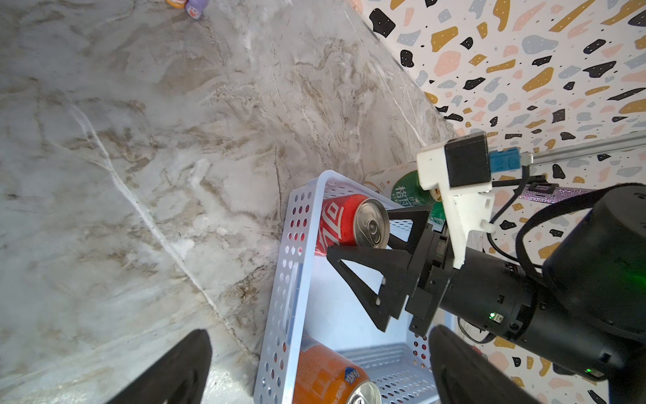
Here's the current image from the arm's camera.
More than 0.02 metres wide: is that true of the red can at (349, 223)? Answer yes or no. -> Yes.
Which one is more distant from the lens: the green-and-white can at (405, 189) or the orange can at (328, 378)? -> The green-and-white can.
How big is the red can at (349, 223) along its longest side? In m, please. -> About 0.072 metres.
What's the distance to the red can at (349, 223) from the camera position? In m, please. -> About 0.209 metres.
